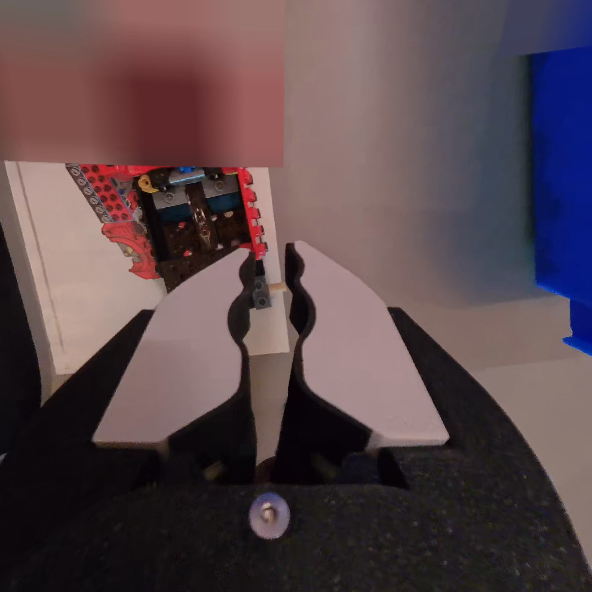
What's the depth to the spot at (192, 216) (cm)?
~16 centimetres.

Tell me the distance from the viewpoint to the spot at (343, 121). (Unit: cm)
~16 centimetres.

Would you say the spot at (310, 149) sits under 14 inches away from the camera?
Yes.

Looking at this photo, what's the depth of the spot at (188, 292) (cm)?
~10 centimetres.

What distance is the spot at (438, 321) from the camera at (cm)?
~19 centimetres.

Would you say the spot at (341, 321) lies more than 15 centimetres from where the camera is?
No.

